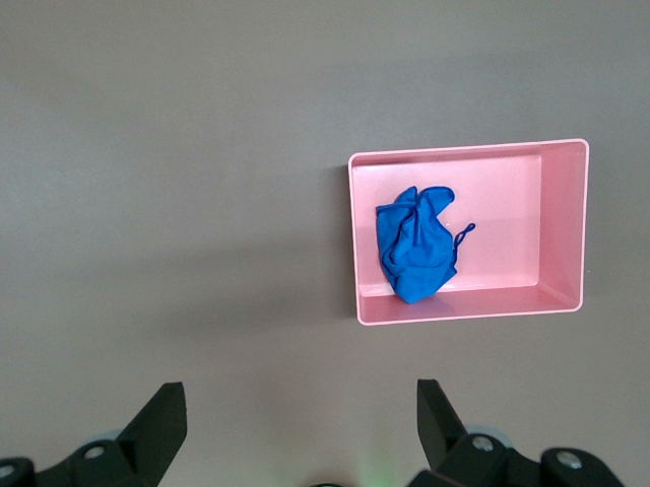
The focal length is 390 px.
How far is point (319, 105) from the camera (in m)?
0.596
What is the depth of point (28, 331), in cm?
66.4
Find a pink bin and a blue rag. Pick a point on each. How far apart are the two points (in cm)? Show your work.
Pink bin: pixel (569, 304), depth ≈ 56.0 cm
Blue rag: pixel (416, 244), depth ≈ 60.3 cm
Difference across the image ≈ 22.8 cm
Depth difference = 60.3 - 56.0 = 4.3 cm
Straight-line distance = √(difference across the image² + depth difference²) = √(22.8² + 4.3²) = 23.2 cm
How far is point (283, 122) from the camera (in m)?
0.601
